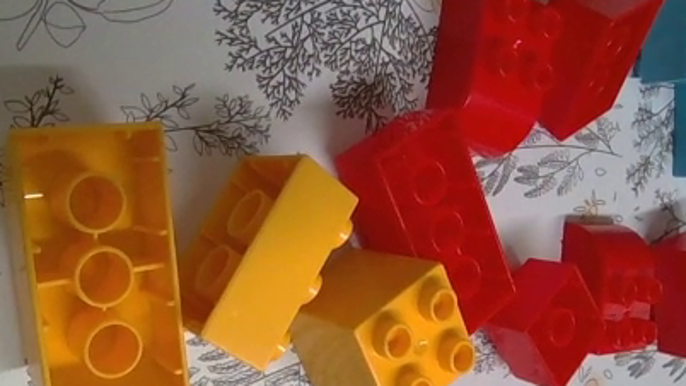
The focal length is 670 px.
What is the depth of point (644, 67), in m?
0.259
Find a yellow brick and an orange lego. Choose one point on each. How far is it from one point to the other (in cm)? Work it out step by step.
Yellow brick: at (277, 221), depth ≈ 15.0 cm
Orange lego: at (87, 192), depth ≈ 14.0 cm
Difference in the image plane ≈ 4.0 cm
Depth difference = 15.0 - 14.0 = 1.0 cm
Straight-line distance = √(difference in the image plane² + depth difference²) = √(4.0² + 1.0²) = 4.1 cm
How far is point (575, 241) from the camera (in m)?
0.249
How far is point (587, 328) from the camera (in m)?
0.227
